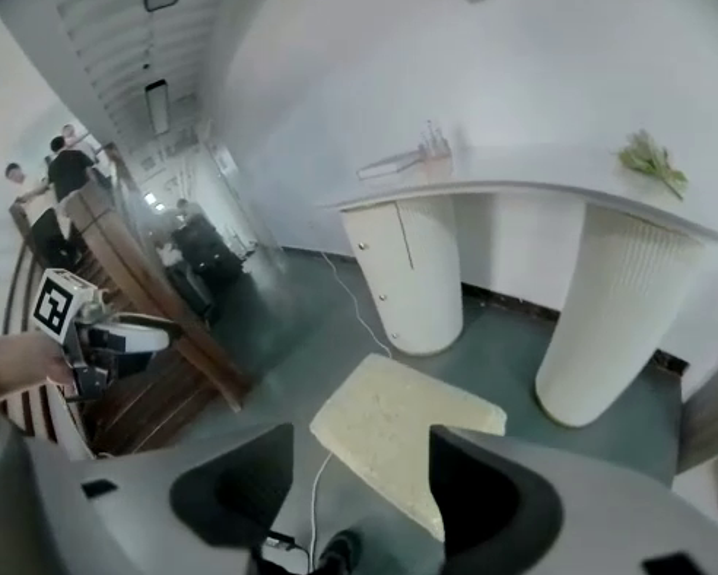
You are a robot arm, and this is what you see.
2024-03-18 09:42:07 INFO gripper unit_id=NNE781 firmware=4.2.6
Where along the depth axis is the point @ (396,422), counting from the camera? 38.7 cm
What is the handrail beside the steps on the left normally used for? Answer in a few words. Holding on for support
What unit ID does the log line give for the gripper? The log line gives the unit ID as NNE781.
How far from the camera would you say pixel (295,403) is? 99.0 cm
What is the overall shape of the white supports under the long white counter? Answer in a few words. Rounded, like columns
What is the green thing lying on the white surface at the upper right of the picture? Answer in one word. Plant
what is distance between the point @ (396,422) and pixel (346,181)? 140.4 cm
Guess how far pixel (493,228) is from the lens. 89.3 cm
